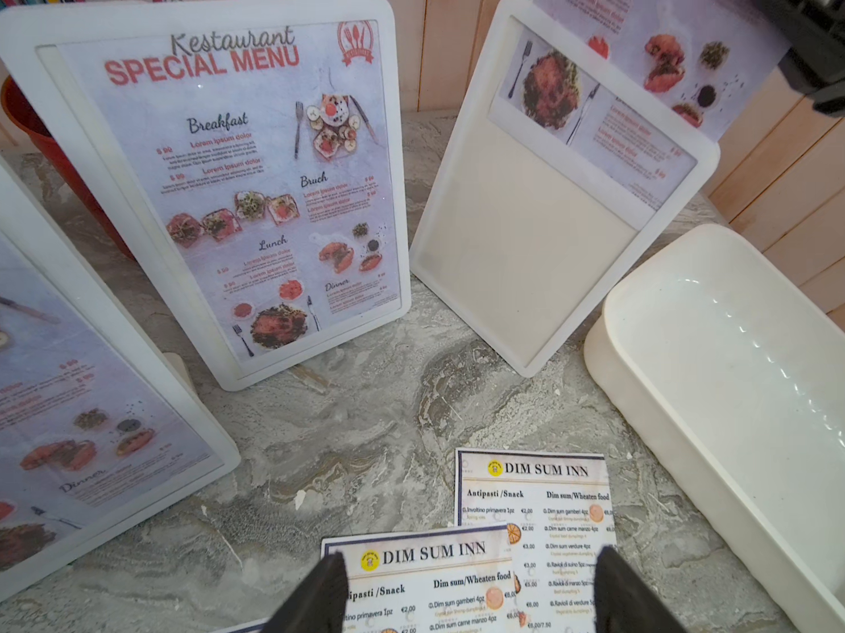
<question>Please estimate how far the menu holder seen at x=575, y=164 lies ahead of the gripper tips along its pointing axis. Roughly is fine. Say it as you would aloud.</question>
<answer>twenty-two centimetres</answer>
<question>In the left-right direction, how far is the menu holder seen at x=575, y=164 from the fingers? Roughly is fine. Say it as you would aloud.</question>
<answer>right seven centimetres</answer>
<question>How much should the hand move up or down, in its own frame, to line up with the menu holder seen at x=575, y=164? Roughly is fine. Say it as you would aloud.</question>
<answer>up eight centimetres</answer>
